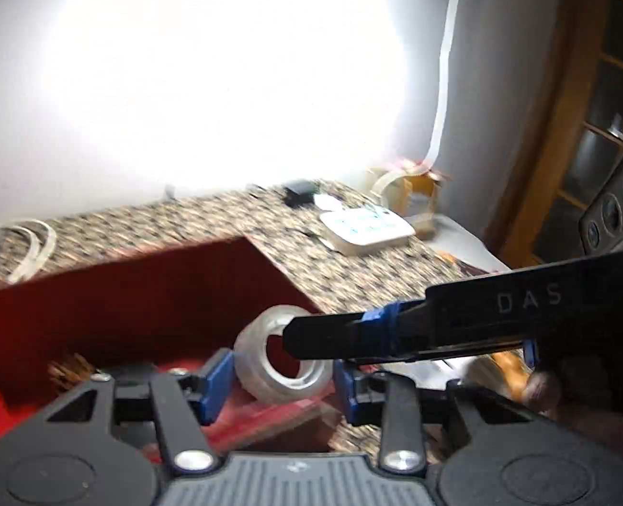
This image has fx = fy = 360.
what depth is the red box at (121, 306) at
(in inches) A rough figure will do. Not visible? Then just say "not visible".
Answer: approximately 11 in
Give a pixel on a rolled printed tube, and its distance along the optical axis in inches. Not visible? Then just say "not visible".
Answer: not visible
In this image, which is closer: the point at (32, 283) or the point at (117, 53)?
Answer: the point at (32, 283)
